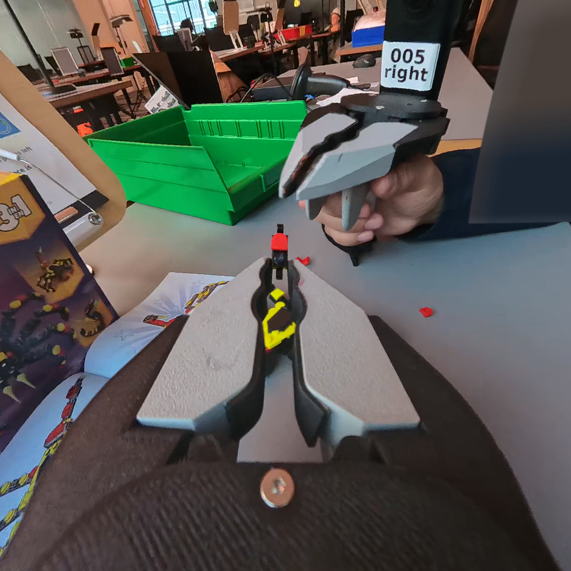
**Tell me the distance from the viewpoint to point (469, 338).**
20.9 centimetres

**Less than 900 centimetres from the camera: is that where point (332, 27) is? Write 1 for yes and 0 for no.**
1

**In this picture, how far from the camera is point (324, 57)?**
490.3 centimetres

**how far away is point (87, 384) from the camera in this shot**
20.6 centimetres

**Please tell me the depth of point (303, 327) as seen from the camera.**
9.0 centimetres

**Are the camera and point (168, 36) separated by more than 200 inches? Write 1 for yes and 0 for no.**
0

